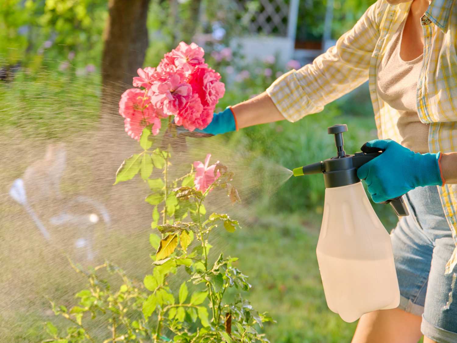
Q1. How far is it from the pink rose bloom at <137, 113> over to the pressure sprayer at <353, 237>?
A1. 0.4 meters

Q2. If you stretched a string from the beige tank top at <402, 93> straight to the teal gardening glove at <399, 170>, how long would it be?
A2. 0.2 meters

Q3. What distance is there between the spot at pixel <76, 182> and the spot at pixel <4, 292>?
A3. 0.3 meters

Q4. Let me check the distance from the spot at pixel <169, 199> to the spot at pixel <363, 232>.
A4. 0.3 meters

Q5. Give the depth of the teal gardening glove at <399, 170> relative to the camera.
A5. 1.1 meters

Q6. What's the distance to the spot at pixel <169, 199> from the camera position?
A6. 1.2 meters

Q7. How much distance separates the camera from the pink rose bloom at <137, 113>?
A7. 1.2 meters

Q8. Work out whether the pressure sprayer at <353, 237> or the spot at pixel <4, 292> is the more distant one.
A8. the spot at pixel <4, 292>

